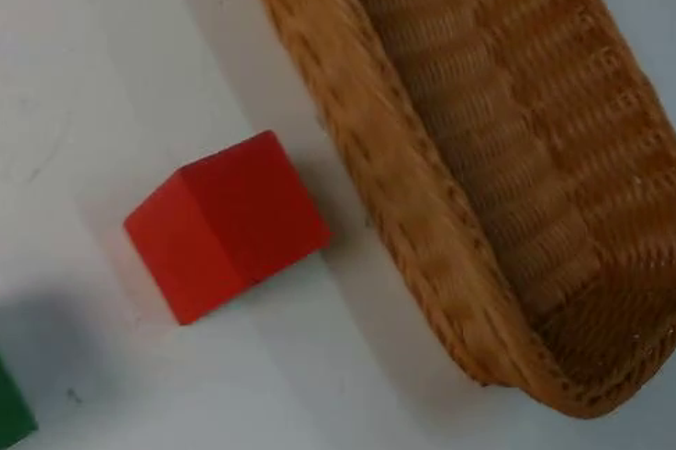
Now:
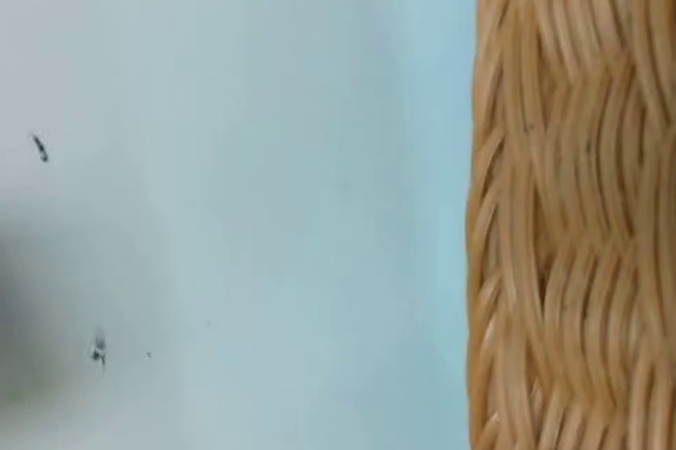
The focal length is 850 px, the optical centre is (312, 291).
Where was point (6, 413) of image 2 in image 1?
[349, 250]
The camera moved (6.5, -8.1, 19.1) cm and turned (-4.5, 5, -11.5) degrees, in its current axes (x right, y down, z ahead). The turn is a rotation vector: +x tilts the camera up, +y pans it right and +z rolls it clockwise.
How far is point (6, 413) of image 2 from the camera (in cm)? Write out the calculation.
Same point in image 1: (349, 250)
Lens distortion: small
Corrected for the turn = (349, 250) rotated by (4.5, -5, 11.5) degrees = (289, 184)
Disparity in x = 289 - 6 = 283 px
Pixels from centre = 289 - 312 = -23 px
Depth = (focal length * move right - pixels from centre * move ahead) / disparity = (850 * 6.5 - (-23) * 19.1) / 283 = (5525 - (-439.3)) / 283 = 5964.3 / 283 = 21.1 cm
